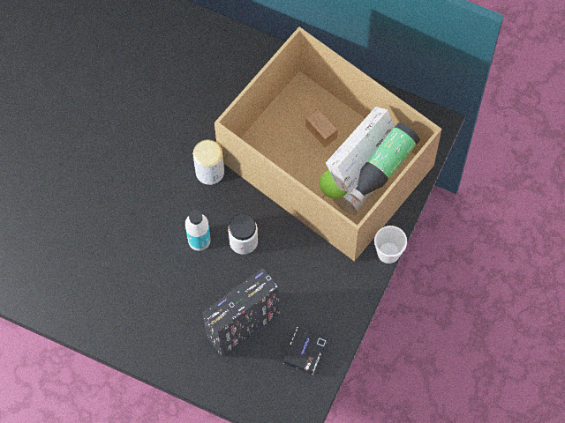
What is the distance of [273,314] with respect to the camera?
12.346 ft

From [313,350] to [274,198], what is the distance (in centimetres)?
37.1

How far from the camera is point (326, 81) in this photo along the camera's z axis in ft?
12.908

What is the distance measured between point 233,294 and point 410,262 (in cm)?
110.6

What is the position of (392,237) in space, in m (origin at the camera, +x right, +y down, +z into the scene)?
(0.249, 0.059, 3.823)

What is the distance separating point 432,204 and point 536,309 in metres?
0.407

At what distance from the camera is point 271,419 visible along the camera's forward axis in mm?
3716

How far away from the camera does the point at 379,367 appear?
177.58 inches

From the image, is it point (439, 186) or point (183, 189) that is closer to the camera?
point (183, 189)

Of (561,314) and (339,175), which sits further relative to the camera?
(561,314)

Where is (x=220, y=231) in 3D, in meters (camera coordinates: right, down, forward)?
(-0.142, 0.045, 3.865)

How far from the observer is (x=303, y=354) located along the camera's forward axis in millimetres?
3737

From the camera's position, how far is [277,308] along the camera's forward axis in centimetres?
375.1

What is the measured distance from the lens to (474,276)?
4595mm

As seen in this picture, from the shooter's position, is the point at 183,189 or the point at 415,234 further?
the point at 415,234

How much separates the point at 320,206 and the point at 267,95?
357 mm

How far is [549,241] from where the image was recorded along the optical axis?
4628mm

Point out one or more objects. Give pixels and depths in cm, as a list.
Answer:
- box (305, 351): 374.0 cm
- bottle (385, 160): 370.2 cm
